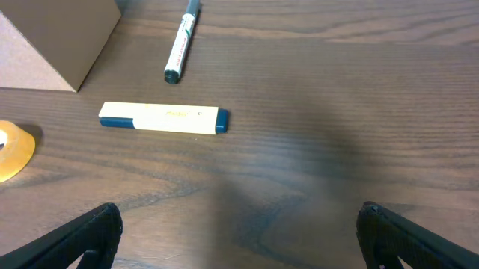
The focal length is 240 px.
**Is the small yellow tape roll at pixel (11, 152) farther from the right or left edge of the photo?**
right

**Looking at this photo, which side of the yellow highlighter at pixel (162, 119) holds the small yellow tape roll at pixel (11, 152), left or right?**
left

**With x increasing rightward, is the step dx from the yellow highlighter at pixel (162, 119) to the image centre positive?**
yes

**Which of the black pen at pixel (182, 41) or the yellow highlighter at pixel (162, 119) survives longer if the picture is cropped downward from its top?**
the yellow highlighter

